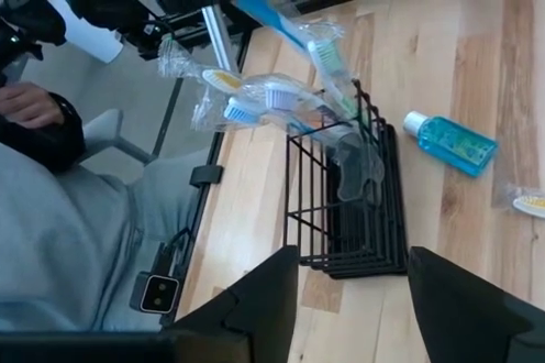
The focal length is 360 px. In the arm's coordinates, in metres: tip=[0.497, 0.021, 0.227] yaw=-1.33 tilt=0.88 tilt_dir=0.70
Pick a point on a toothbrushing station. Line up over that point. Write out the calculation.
Toothbrushing station: at (342, 193)
Spot straight below the gripper: (464, 318)
Offset right in the picture ~ -0.071 m
Offset up in the picture ~ 0.096 m
Picture right, in the arm's axes = (cos(yaw), sin(yaw)) = (cos(-1.33), sin(-1.33)) = (0.238, -0.971)
Picture up, in the arm's axes = (-sin(yaw), cos(yaw)) = (0.971, 0.238)
Move = offset right * picture right + offset up * picture up = -0.071 * (0.238, -0.971) + 0.096 * (0.971, 0.238) = (0.076, 0.092) m
Target = tip + move = (0.497, 0.021) + (0.076, 0.092) = (0.573, 0.113) m
Distance to move = sqrt(0.076**2 + 0.092**2) = 0.119 m
Lined up to begin with (within 0.02 m)? 0.119 >= 0.02, so no
